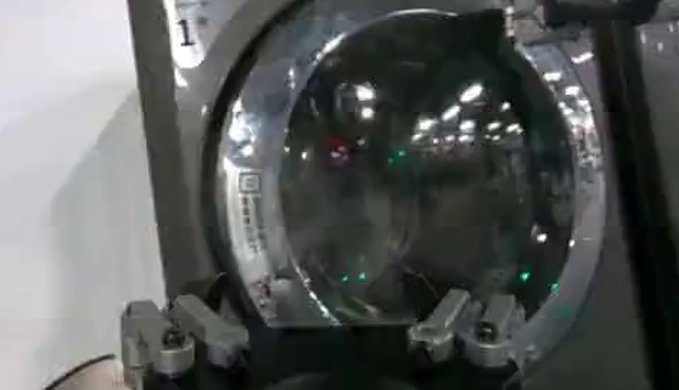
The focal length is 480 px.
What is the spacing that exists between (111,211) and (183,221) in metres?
0.861

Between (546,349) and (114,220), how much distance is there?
1.108 m

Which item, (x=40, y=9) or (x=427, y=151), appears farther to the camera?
(x=40, y=9)

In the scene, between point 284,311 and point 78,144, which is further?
point 78,144

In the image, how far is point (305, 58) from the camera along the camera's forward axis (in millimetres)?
546

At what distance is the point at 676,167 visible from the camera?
2.358ft

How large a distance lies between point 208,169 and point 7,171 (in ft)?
3.235

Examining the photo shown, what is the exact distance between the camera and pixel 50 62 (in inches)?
48.80

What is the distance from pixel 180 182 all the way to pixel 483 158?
0.400m

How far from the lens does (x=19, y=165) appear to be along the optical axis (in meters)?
1.203

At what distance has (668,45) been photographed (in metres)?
0.747

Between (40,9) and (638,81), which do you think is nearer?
(638,81)

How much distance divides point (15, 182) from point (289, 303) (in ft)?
3.521

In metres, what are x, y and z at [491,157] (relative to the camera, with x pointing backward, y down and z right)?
(-0.662, -0.052, 0.205)

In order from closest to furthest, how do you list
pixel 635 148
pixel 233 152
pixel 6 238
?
pixel 233 152
pixel 635 148
pixel 6 238

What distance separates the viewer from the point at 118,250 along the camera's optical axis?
127.4cm

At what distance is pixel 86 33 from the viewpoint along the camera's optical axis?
4.173ft

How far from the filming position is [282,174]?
0.533m

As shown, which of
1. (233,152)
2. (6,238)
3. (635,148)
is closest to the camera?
(233,152)

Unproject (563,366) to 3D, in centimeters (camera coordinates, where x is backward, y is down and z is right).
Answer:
(-68.6, 23.4, 30.4)

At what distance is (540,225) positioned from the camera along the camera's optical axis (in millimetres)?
659

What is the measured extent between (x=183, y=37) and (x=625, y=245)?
68.0 cm

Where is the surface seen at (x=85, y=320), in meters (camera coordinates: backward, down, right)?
(-1.231, 0.340, -0.686)
